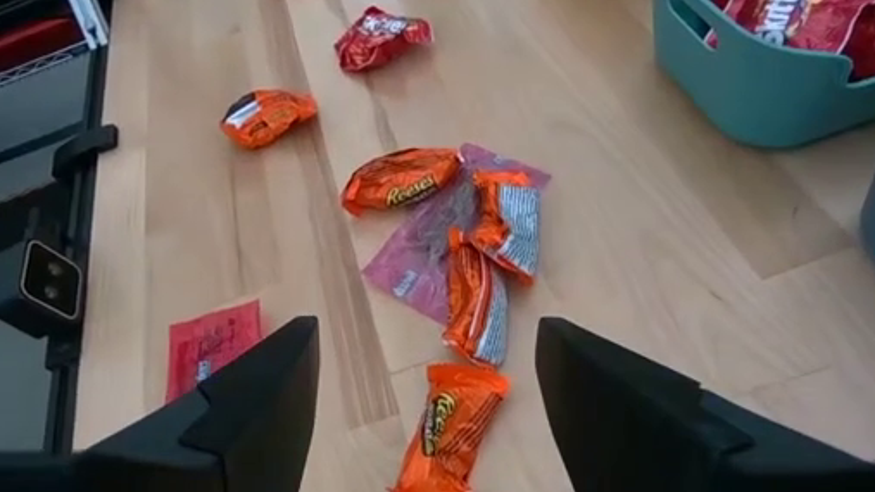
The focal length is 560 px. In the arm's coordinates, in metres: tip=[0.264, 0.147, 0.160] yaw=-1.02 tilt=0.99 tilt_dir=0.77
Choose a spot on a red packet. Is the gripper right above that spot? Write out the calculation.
Red packet: pixel (216, 337)
Spot straight below the gripper: (523, 490)
Gap right in the image ~ -0.164 m
Gap up in the image ~ 0.089 m
Image right, in the arm's axes = (cos(yaw), sin(yaw)) = (cos(-1.02), sin(-1.02)) = (0.523, -0.852)
Image up, in the arm's axes = (-sin(yaw), cos(yaw)) = (0.852, 0.523)
Move = gap right * image right + gap up * image up = -0.164 * (0.523, -0.852) + 0.089 * (0.852, 0.523) = (-0.010, 0.186) m
New position = tip + move = (0.264, 0.147) + (-0.010, 0.186) = (0.254, 0.333) m
Length of the move = sqrt((-0.010)**2 + 0.186**2) = 0.186 m
Lined up (within 0.02 m)? 0.186 >= 0.02, so no
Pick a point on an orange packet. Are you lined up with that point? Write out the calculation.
Orange packet: pixel (404, 175)
Spot straight below the gripper: (523, 490)
Gap right in the image ~ -0.045 m
Gap up in the image ~ 0.175 m
Image right, in the arm's axes = (cos(yaw), sin(yaw)) = (cos(-1.02), sin(-1.02)) = (0.523, -0.852)
Image up, in the arm's axes = (-sin(yaw), cos(yaw)) = (0.852, 0.523)
Move = gap right * image right + gap up * image up = -0.045 * (0.523, -0.852) + 0.175 * (0.852, 0.523) = (0.126, 0.130) m
New position = tip + move = (0.264, 0.147) + (0.126, 0.130) = (0.390, 0.277) m
Length of the move = sqrt(0.126**2 + 0.130**2) = 0.181 m
Lined up (within 0.02 m)? 0.181 >= 0.02, so no
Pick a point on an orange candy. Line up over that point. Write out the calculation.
Orange candy: pixel (263, 114)
Spot straight below the gripper: (523, 490)
Gap right in the image ~ -0.147 m
Gap up in the image ~ 0.253 m
Image right, in the arm's axes = (cos(yaw), sin(yaw)) = (cos(-1.02), sin(-1.02)) = (0.523, -0.852)
Image up, in the arm's axes = (-sin(yaw), cos(yaw)) = (0.852, 0.523)
Move = gap right * image right + gap up * image up = -0.147 * (0.523, -0.852) + 0.253 * (0.852, 0.523) = (0.139, 0.258) m
New position = tip + move = (0.264, 0.147) + (0.139, 0.258) = (0.403, 0.405) m
Length of the move = sqrt(0.139**2 + 0.258**2) = 0.293 m
Lined up before moving (within 0.02 m)? 0.293 >= 0.02, so no
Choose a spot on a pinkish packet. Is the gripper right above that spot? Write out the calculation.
Pinkish packet: pixel (404, 270)
Spot straight below the gripper: (523, 490)
Gap right in the image ~ -0.050 m
Gap up in the image ~ 0.117 m
Image right, in the arm's axes = (cos(yaw), sin(yaw)) = (cos(-1.02), sin(-1.02)) = (0.523, -0.852)
Image up, in the arm's axes = (-sin(yaw), cos(yaw)) = (0.852, 0.523)
Move = gap right * image right + gap up * image up = -0.050 * (0.523, -0.852) + 0.117 * (0.852, 0.523) = (0.074, 0.104) m
New position = tip + move = (0.264, 0.147) + (0.074, 0.104) = (0.338, 0.251) m
Length of the move = sqrt(0.074**2 + 0.104**2) = 0.128 m
Lined up (within 0.02 m)? 0.128 >= 0.02, so no
